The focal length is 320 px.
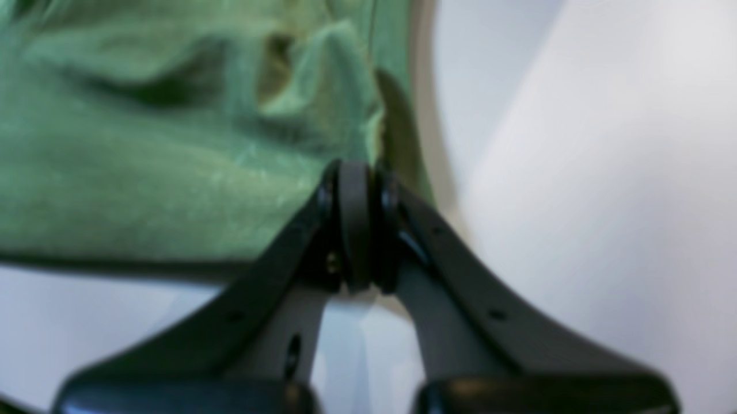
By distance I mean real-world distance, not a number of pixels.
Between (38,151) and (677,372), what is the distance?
30.7 cm

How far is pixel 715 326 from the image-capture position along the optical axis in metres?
0.148

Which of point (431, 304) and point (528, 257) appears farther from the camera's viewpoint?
point (528, 257)

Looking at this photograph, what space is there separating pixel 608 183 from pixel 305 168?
14.7 centimetres

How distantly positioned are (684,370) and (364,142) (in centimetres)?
18.3

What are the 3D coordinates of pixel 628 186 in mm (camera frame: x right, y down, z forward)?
(128, -10, 155)

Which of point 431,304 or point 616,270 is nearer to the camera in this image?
point 431,304

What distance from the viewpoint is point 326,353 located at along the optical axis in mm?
139

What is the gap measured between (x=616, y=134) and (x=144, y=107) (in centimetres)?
22.7

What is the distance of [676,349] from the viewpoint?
14.5cm

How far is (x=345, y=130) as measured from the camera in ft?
0.456

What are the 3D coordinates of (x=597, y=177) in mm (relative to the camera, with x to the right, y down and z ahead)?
(113, -15, 155)

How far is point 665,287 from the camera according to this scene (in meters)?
0.149

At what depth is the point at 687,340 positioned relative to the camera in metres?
0.146

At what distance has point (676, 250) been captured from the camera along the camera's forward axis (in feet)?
0.498

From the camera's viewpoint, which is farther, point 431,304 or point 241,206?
point 241,206

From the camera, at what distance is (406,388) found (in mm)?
139

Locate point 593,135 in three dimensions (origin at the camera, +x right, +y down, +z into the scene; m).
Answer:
(0.113, -0.036, 0.158)

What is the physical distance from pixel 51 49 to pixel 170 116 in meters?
0.064

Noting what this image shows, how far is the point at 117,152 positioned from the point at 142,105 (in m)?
0.024

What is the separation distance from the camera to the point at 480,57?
0.161 meters
